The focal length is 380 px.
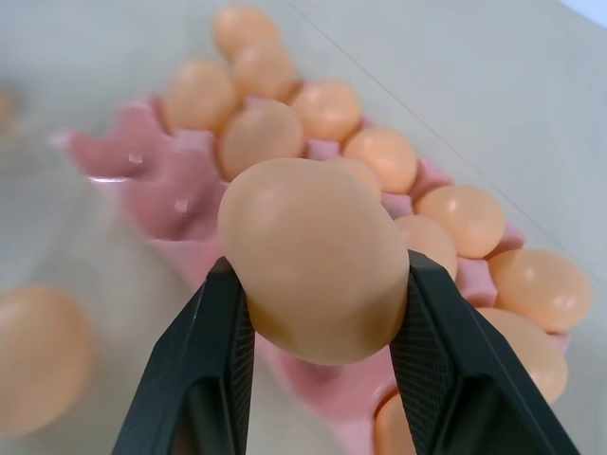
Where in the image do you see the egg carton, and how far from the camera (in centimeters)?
(162, 186), 17.9 centimeters

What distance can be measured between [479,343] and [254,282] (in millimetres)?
41

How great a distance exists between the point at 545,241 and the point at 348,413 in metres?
0.188

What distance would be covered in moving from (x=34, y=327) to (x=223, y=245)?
8.8cm

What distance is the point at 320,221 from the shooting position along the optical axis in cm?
7.3

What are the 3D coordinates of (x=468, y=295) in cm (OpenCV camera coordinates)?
(7.2, 2.9, 16.0)

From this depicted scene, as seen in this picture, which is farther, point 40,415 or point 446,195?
point 446,195

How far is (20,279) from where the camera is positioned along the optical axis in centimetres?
16.6

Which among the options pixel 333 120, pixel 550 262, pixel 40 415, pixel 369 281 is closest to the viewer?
pixel 369 281

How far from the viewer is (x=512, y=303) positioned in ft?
0.529

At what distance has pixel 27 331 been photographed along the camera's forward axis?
0.122 metres

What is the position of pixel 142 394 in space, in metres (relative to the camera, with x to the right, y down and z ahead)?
(-0.024, 0.026, 0.058)

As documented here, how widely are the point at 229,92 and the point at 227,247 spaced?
0.472 feet

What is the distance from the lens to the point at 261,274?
73mm

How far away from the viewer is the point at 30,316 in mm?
125

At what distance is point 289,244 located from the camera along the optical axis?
0.072 metres

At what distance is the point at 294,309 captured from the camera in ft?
0.235
